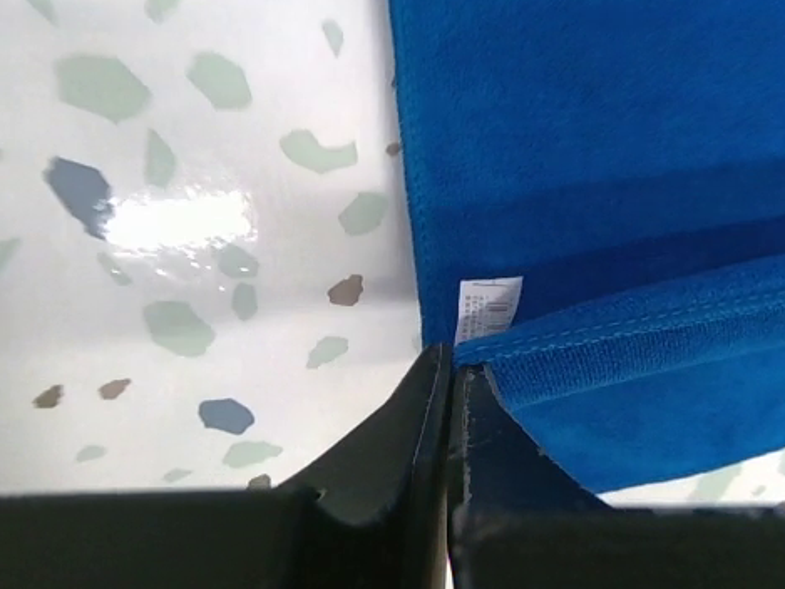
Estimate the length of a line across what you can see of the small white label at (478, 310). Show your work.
Real size ≈ 1.7 cm
Edges: (458, 312), (517, 308)
Size in pixels = √((517 − 458)² + (312 − 308)²) = 59 px
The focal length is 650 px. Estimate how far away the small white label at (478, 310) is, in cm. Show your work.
Depth = focal length × real size / size in pixels = 650 × 1.7 / 59 = 18.7 cm
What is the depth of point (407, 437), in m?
0.091
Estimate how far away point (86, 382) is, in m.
0.178
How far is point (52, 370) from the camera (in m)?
0.175
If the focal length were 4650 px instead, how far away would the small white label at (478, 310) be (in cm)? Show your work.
Depth = focal length × real size / size in pixels = 4650 × 1.7 / 59 = 134.0 cm
